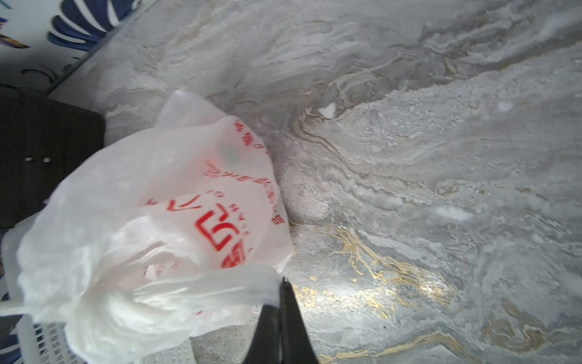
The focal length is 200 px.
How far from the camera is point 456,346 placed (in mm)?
225

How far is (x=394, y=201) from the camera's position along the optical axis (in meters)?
0.24

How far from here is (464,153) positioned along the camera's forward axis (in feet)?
0.73

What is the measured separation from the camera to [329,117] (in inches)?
10.57

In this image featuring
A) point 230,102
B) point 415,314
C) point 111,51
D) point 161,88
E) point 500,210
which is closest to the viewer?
point 500,210

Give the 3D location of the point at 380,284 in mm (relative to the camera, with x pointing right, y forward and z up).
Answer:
(121, 249, -122)

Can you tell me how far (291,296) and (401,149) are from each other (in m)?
0.22

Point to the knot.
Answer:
[103,299]

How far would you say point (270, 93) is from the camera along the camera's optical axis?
0.969 feet

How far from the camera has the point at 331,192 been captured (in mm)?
268

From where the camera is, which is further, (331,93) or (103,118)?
(103,118)

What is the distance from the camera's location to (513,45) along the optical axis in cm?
20.8

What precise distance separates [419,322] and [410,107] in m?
0.23

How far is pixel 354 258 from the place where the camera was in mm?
259

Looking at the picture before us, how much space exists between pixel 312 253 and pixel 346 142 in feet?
0.48

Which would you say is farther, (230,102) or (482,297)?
(230,102)

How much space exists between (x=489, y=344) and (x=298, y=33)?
40.8cm

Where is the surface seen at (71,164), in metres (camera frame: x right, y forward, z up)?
(-0.379, 0.367, 0.023)
